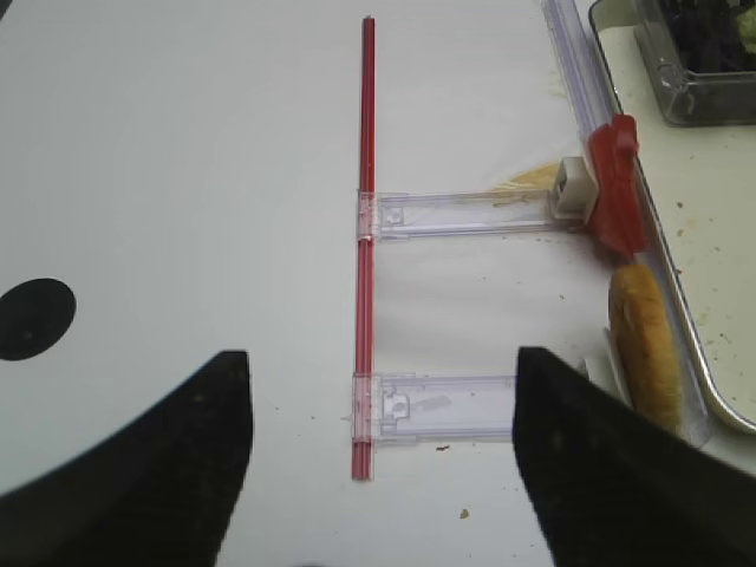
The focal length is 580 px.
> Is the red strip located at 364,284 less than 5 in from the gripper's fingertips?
no
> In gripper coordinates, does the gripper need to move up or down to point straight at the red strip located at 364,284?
down
